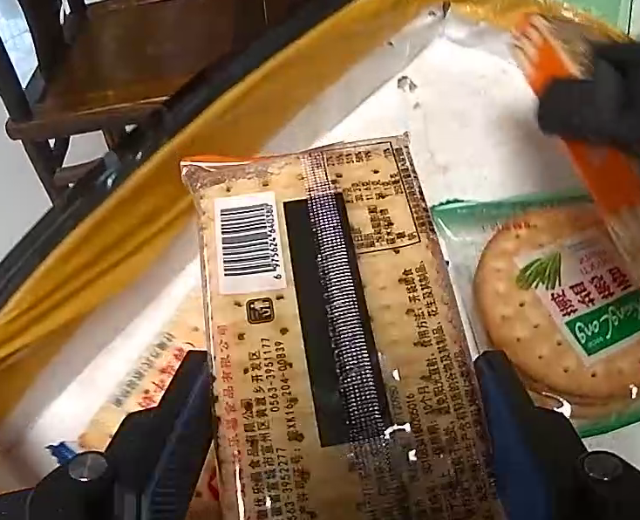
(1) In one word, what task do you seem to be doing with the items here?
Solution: Picking
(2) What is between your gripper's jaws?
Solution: A clear packet of crackers with a barcode on its back is between them.
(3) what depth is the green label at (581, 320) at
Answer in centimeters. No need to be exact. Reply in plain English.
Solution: 15 cm, roughly.
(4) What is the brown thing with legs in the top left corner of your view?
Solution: It is a wooden chair.
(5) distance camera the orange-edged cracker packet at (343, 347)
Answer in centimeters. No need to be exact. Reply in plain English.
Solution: I'd estimate 12 cm.
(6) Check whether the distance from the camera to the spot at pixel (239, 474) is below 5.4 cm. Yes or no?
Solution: no
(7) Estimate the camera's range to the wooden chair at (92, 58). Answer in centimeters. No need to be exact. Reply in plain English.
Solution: Somewhere near 79 cm.
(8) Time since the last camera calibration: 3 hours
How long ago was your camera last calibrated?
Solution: Your camera was last calibrated 3 hours ago.
